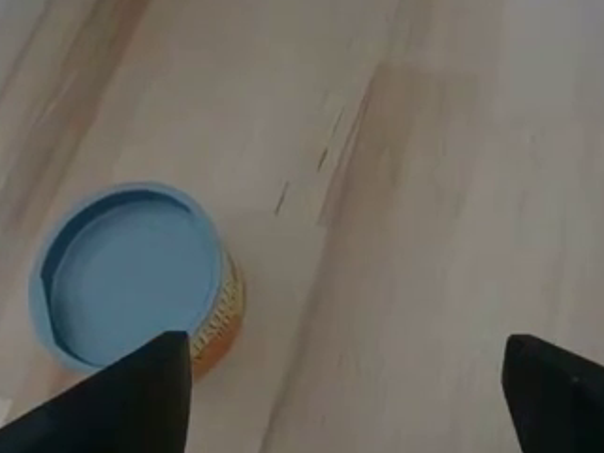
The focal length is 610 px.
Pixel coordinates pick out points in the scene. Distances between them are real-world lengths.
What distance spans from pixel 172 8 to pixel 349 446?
203 mm

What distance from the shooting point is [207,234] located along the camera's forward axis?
193 millimetres

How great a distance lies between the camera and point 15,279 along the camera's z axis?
23.6 centimetres

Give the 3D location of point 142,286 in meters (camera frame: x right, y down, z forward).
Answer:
(-0.051, 0.019, 0.194)

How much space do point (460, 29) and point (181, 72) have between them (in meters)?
0.12

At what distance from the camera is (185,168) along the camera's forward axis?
0.24m

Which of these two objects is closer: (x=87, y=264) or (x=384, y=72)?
(x=87, y=264)

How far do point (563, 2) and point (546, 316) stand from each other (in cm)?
13.0

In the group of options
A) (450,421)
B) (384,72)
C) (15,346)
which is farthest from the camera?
(384,72)

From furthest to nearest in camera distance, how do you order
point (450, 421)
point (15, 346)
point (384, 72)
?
point (384, 72)
point (15, 346)
point (450, 421)

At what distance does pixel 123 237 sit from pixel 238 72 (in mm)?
93

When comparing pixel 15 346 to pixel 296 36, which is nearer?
pixel 15 346

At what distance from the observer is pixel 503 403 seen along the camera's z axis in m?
0.19

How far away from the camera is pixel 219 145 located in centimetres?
24.5

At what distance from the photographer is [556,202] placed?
212 millimetres

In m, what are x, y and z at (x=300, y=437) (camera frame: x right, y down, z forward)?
(-0.001, 0.069, 0.194)

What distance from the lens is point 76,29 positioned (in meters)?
0.28

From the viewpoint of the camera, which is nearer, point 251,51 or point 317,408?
point 317,408

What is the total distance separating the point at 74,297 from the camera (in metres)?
0.20

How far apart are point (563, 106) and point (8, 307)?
0.729 feet

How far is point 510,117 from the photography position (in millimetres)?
228

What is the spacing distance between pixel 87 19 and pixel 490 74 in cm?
18.1

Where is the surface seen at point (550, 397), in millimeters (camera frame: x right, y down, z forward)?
(37, 25, 89)
